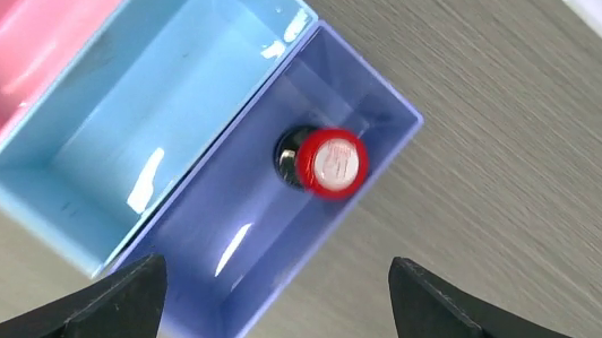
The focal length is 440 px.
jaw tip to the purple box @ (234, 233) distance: 14.5 cm
